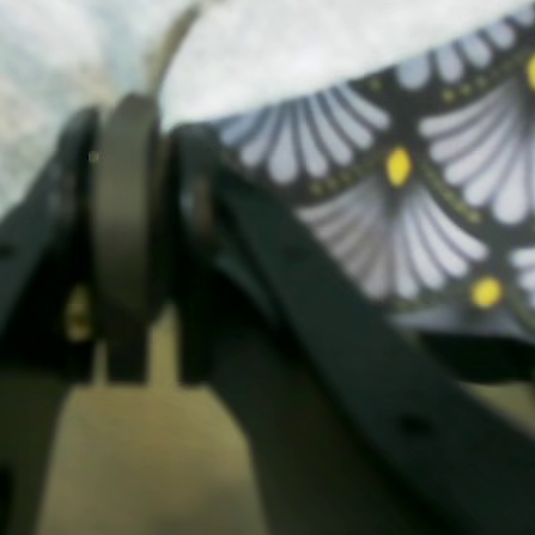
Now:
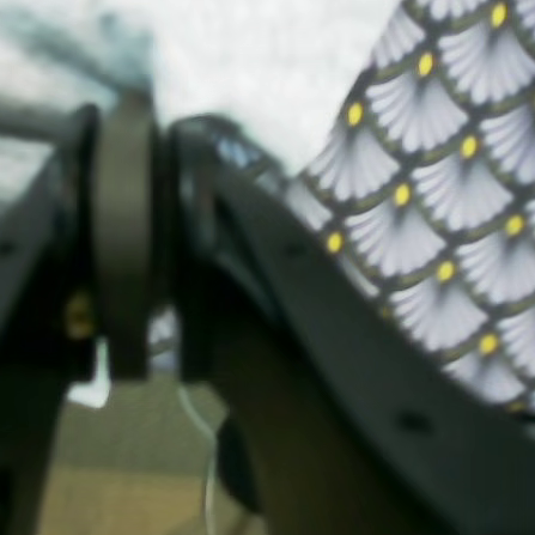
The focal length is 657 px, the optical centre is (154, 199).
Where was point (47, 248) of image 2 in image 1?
on the gripper
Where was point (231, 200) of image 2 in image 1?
on the gripper
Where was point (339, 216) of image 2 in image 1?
out of view
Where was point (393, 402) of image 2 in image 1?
on the gripper
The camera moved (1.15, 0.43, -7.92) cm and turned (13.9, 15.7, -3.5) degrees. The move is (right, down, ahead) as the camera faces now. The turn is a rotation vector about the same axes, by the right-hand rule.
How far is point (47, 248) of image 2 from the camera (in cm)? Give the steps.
Same point in image 1: it moves with the camera, so can't triangulate
Depth by eye ~ 8.5 cm
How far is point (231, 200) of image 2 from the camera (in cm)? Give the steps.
Same point in image 1: it moves with the camera, so can't triangulate
Depth by eye ~ 9.1 cm
